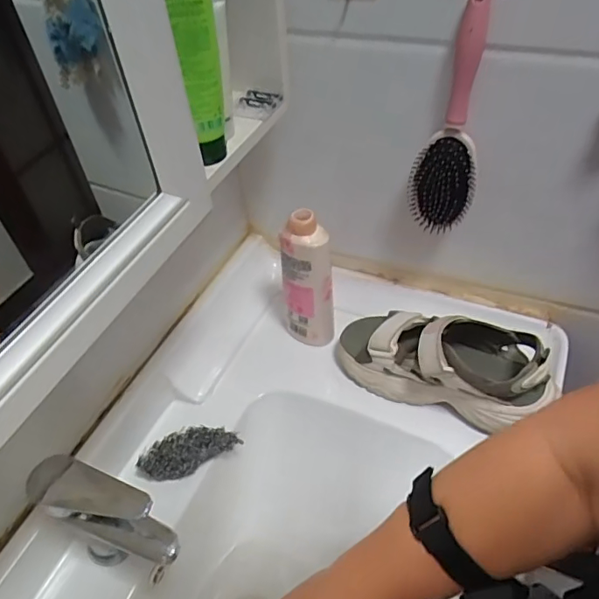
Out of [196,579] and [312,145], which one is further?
[312,145]

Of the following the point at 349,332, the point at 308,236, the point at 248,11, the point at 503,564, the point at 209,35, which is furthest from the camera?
the point at 349,332

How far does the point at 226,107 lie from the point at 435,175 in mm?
224

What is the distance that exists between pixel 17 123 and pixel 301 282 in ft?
5.397

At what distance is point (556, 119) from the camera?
511mm

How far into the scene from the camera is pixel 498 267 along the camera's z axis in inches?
26.04

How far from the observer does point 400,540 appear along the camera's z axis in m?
0.364

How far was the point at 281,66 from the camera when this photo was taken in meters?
0.533

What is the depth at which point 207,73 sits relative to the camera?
0.419 metres

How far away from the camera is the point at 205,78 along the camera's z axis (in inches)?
16.46

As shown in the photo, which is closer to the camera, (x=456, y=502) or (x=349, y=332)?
(x=456, y=502)

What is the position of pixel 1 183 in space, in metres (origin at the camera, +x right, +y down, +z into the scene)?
(-0.882, -0.344, 1.512)

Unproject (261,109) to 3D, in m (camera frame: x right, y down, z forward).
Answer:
(-0.039, -0.192, 0.527)

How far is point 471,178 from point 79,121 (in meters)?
0.583

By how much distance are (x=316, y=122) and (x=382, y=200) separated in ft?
0.534

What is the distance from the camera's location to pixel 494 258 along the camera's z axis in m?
0.657

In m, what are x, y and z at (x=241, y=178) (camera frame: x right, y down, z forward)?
(-0.078, -0.163, 0.700)

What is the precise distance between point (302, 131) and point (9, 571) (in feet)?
1.960

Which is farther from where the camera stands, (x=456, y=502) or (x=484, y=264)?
(x=484, y=264)

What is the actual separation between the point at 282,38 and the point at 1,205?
4.433 feet

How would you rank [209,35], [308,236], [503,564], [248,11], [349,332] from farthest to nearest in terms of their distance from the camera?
[349,332] → [308,236] → [248,11] → [209,35] → [503,564]

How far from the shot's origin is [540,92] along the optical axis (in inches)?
19.72

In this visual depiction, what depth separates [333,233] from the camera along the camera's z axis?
0.761m
